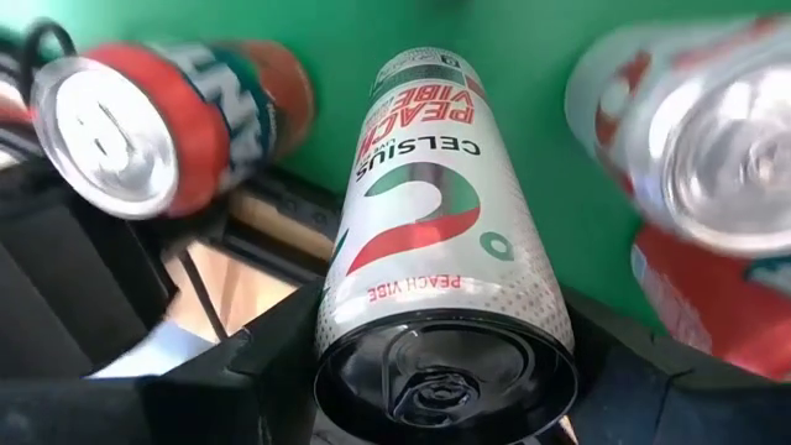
> Please tell me how long the silver-and-red can at [163, 119] is.
(A) 11.8 cm
(B) 7.5 cm
A
> What's the actual width across the silver-and-red can at [163, 119]?
(A) 6.6 cm
(B) 1.6 cm
(C) 0.8 cm
(D) 3.2 cm
A
> depth from camera for the silver-and-red can at [163, 119]
(A) 6.4 cm
(B) 13.6 cm
B
> What's nearer the camera in this picture, the soda can at [446, 339] or the red can at [718, 296]?
(A) the soda can
(B) the red can
A
